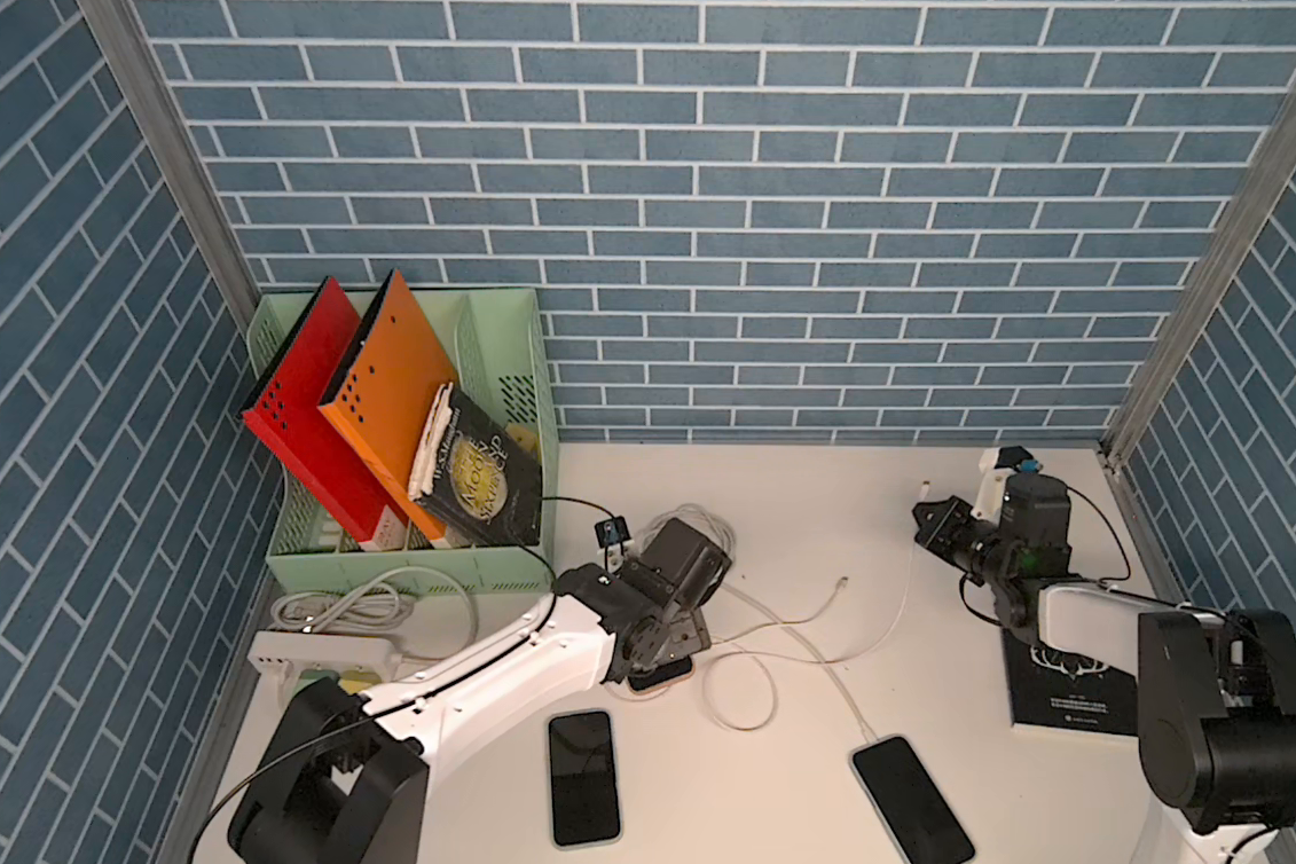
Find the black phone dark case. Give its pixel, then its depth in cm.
(896, 783), 90.7 cm
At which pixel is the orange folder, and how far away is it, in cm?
(385, 399), 95.4 cm
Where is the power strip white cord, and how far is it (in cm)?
(352, 605), 100.9 cm
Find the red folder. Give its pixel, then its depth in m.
(287, 408), 0.876 m
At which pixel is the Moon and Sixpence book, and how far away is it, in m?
(477, 484), 0.996 m
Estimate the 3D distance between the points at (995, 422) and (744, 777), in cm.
67.0
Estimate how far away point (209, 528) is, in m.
1.00
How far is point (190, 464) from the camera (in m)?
0.96
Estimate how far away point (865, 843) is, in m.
0.88
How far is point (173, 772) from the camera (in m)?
0.94
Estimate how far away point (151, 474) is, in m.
0.89
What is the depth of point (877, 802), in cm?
89.1
